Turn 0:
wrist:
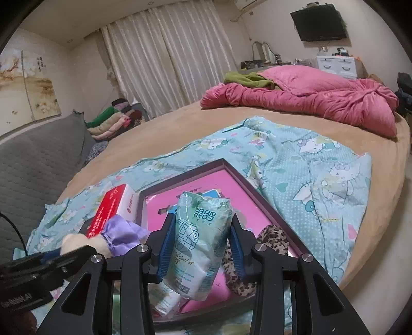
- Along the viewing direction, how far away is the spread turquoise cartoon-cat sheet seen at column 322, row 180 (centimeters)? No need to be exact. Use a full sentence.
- From the lens, the spread turquoise cartoon-cat sheet seen at column 322, row 180 is about 24 centimetres away.
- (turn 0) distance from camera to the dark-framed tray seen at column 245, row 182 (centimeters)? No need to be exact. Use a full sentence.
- From the look of it, the dark-framed tray seen at column 245, row 182 is 30 centimetres from the camera.
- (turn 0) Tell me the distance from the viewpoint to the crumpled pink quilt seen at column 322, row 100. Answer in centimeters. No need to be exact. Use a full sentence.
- The crumpled pink quilt seen at column 322, row 100 is at a depth of 44 centimetres.
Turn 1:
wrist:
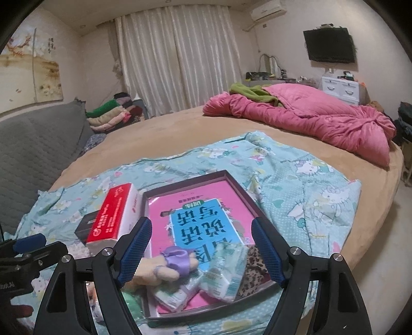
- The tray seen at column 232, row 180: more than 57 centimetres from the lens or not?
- No.
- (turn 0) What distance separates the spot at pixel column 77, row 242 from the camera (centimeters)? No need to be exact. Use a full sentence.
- From the look of it, the spot at pixel column 77, row 242 is 11 centimetres from the camera.
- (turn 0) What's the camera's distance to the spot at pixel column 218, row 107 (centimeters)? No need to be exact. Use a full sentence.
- From the look of it, the spot at pixel column 218, row 107 is 106 centimetres from the camera.
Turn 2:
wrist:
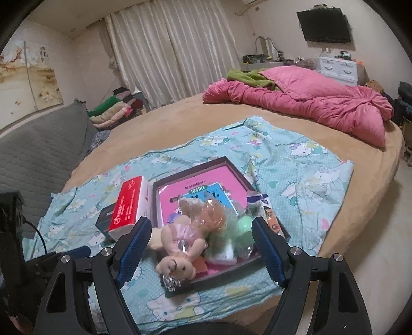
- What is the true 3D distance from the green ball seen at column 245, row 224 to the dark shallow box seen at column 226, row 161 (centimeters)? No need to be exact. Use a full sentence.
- A string stretched from the green ball seen at column 245, row 224 to the dark shallow box seen at column 226, row 161 would measure 25 centimetres.
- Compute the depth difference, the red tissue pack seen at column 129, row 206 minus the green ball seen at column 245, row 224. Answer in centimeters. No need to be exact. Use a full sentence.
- The additional distance from the camera to the red tissue pack seen at column 129, row 206, beyond the green ball seen at column 245, row 224, is 8 centimetres.
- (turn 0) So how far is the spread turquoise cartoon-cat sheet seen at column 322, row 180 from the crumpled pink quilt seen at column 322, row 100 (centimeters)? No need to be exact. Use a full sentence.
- The estimated distance from the crumpled pink quilt seen at column 322, row 100 to the spread turquoise cartoon-cat sheet seen at column 322, row 180 is 43 centimetres.
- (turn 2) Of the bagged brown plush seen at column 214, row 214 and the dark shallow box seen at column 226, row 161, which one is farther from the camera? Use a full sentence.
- Measured from the camera, the farther of the dark shallow box seen at column 226, row 161 and the bagged brown plush seen at column 214, row 214 is the dark shallow box.
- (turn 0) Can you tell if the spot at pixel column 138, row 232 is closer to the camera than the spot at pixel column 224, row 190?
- Yes.
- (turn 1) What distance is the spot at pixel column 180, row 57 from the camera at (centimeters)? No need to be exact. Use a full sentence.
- Measured from the camera, the spot at pixel column 180, row 57 is 223 centimetres away.
